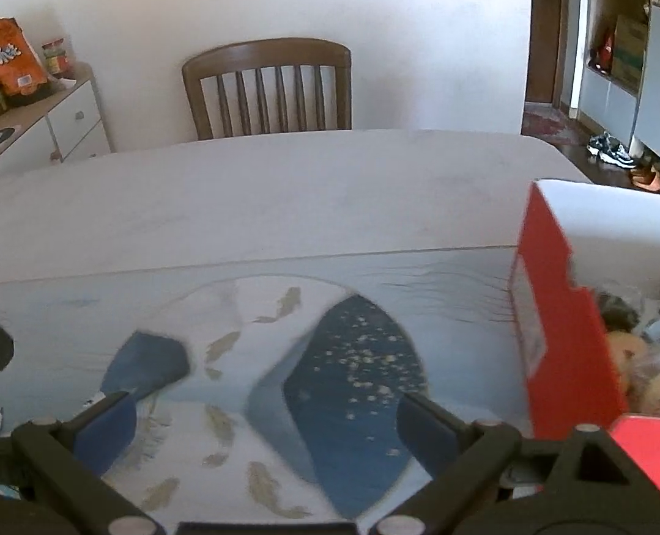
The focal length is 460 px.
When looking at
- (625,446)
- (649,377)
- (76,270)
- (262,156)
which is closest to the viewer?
(625,446)

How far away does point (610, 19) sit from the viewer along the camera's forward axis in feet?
7.163

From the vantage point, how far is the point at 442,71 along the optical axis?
1225 millimetres

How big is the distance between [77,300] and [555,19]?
327.8cm

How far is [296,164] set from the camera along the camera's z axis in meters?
0.584

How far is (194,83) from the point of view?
113.1 centimetres

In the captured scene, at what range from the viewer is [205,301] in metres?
0.393

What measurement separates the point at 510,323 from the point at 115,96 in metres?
1.274

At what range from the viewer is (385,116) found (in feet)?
4.304

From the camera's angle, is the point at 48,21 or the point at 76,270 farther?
the point at 48,21

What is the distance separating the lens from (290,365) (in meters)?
0.335

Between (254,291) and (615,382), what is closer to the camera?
(615,382)

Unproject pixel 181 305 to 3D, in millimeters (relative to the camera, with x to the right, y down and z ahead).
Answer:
(-131, 34, 388)

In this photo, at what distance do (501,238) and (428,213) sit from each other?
0.277 ft

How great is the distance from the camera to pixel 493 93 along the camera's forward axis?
4.155ft

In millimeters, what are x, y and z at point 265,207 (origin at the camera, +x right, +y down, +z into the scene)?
(-72, -68, 508)

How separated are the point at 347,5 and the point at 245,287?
40.02 inches

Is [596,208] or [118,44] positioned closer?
[596,208]

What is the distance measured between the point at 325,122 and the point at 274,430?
1.108 meters

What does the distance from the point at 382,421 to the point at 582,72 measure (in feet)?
10.380

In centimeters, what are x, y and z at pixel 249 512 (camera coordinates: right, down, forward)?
(-4.6, 14.9, 24.5)

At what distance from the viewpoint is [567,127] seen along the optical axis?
262.2cm

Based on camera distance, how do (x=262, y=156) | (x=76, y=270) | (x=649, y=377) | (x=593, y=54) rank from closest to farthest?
(x=649, y=377) → (x=76, y=270) → (x=262, y=156) → (x=593, y=54)
